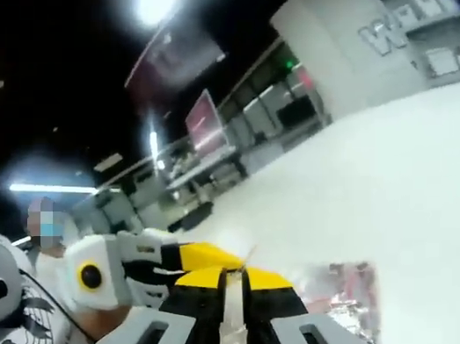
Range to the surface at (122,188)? 407.4 cm
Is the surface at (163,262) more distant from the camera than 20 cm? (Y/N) N
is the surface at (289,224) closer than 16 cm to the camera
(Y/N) N
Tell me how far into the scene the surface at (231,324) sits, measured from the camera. 12.6 cm
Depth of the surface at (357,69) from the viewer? 181.7 cm
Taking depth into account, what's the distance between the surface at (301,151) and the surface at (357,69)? 228.2 cm
